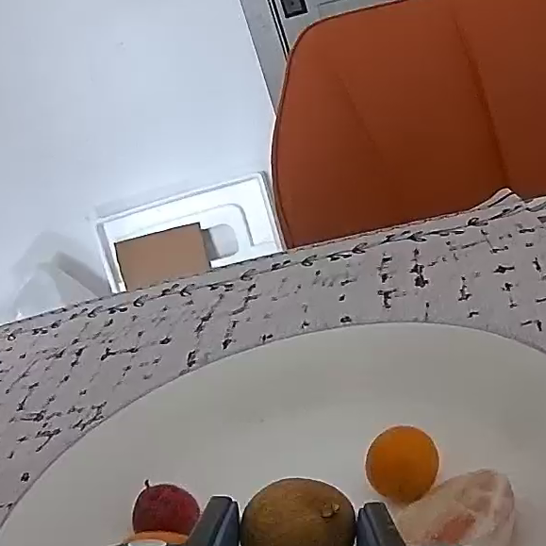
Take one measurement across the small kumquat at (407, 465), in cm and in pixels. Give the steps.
True size ≈ 2.5 cm
Opposite edges: (367, 450), (437, 477)
Apparent size = √((437 - 367)² + (477 - 450)²) = 75 px
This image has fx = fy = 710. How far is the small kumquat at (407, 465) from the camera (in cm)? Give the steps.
Depth = focal length × true size / apparent size = 710 × 2.5 / 75 = 23.7 cm
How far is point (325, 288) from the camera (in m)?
0.409
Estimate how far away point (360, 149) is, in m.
0.671
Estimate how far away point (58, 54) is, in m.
1.585
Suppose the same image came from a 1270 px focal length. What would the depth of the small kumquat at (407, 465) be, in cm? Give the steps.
Depth = focal length × true size / apparent size = 1270 × 2.5 / 75 = 42.3 cm
